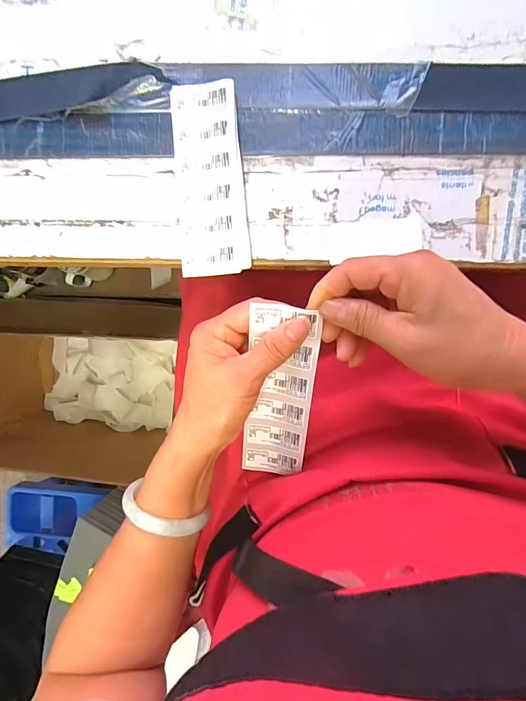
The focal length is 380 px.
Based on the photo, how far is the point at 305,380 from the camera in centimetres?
27.8

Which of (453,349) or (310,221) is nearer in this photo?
(453,349)

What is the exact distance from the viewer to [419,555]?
0.709 ft

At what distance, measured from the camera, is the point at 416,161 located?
31.2 centimetres

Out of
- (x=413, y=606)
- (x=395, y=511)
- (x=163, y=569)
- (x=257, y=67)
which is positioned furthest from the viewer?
(x=257, y=67)

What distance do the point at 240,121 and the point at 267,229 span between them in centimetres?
9.4

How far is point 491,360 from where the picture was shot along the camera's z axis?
0.668 feet

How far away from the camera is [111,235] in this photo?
1.121 feet

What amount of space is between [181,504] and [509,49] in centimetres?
44.0

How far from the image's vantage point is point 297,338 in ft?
0.83

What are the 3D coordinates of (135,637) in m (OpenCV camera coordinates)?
(-0.095, 0.213, 0.279)

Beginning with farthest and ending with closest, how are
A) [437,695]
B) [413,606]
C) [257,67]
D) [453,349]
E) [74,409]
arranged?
[74,409], [257,67], [453,349], [413,606], [437,695]

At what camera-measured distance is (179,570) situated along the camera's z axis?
0.29 metres

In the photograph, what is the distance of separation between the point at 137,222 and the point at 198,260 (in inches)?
2.81

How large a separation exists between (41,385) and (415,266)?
3.733 feet

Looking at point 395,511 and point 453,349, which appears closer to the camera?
point 453,349

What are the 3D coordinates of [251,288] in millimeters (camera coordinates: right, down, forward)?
(-12, -67, 405)

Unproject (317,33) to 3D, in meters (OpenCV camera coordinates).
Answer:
(0.045, -0.266, 0.315)

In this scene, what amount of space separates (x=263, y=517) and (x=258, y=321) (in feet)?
0.53

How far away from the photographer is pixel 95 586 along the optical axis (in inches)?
11.32

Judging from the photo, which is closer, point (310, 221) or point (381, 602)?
point (381, 602)

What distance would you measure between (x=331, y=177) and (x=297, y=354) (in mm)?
162

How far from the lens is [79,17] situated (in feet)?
1.08
